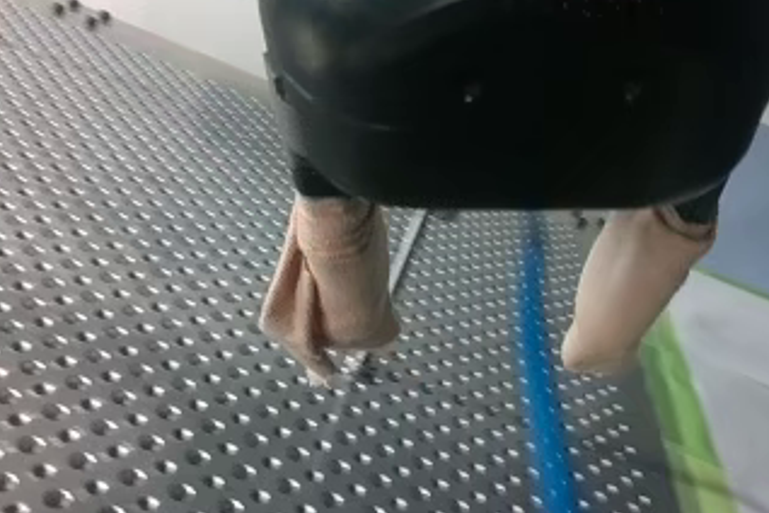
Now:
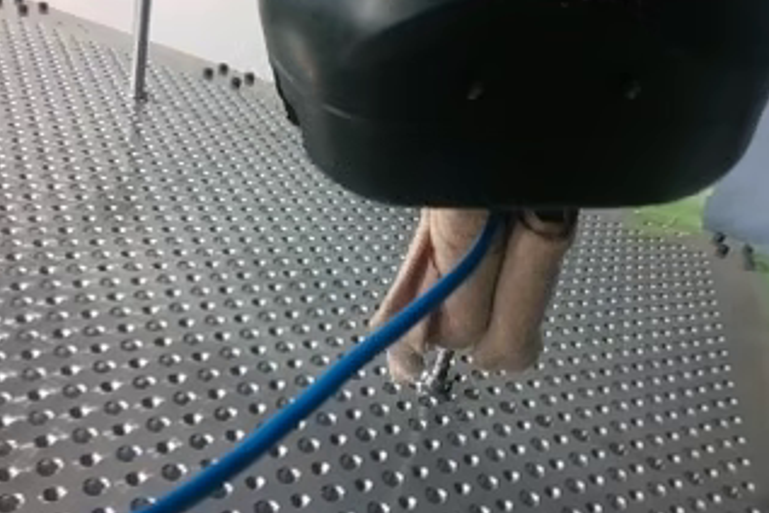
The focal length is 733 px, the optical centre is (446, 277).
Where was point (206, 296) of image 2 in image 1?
[114, 282]
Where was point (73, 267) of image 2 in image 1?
out of view
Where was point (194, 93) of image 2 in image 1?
[48, 34]
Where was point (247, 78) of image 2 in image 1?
[103, 18]
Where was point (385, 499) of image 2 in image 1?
[332, 489]
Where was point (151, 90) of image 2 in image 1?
out of view
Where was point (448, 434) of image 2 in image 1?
[377, 419]
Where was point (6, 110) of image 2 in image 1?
out of view
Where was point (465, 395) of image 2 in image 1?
[386, 379]
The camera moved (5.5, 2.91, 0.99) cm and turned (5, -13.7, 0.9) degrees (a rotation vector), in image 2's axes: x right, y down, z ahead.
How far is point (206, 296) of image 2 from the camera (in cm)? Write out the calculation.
Match in image 1: (114, 282)
Lens distortion: small
With the camera's turn undone = (114, 282) rotated by (-5, 13.7, -0.9) degrees = (308, 347)
Shift in x = 308 - 206 = 102 px
Pixels from centre = 308 - 446 = -138 px
Depth = (focal length · move right - pixels from centre · move ahead) / shift = (733 · 5.5 - (-138) · 0.99) / 102 = (4031.5 - (-136.62)) / 102 = 4168.12 / 102 = 40.9 cm
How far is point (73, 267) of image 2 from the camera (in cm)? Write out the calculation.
Match in image 1: out of view, so can't triangulate
Depth ≈ 39.8 cm
